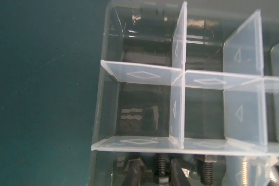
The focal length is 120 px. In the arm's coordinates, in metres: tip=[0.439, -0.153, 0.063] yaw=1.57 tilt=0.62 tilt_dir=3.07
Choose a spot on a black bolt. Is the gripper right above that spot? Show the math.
Black bolt: pixel (161, 164)
Where the gripper would land: (151, 152)
Offset right in the picture ≈ 0.010 m
Offset up in the picture ≈ -0.010 m
Picture right, in the arm's axes = (cos(yaw), sin(yaw)) = (cos(1.57), sin(1.57)) = (0.001, 1.000)
Picture up, in the arm's axes = (-sin(yaw), cos(yaw)) = (-1.000, 0.001)
Move = offset right * picture right + offset up * picture up = 0.010 * (0.001, 1.000) + (-0.010) * (-1.000, 0.001) = (0.010, 0.010) m
Target = tip + move = (0.439, -0.153) + (0.010, 0.010) = (0.449, -0.143) m
Distance to move = sqrt(0.010^2 + 0.010^2) = 0.014 m
Lined up (within 0.02 m)? 0.014 < 0.02, so yes
